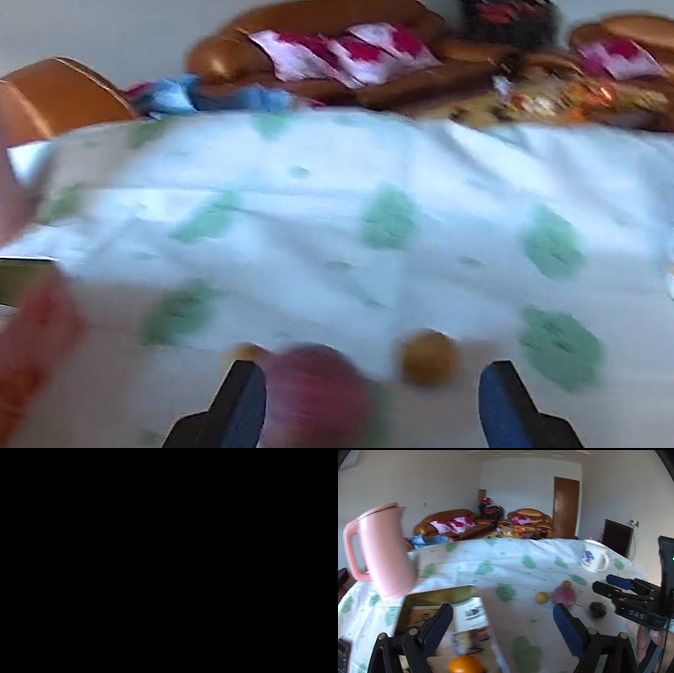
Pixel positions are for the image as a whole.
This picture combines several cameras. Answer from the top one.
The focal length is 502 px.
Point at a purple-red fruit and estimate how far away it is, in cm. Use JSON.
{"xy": [318, 402], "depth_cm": 17.5}
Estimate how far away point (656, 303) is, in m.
0.28
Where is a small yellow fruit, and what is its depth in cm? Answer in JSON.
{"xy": [430, 355], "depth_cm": 22.7}
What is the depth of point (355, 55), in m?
2.62
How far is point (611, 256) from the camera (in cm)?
32.7
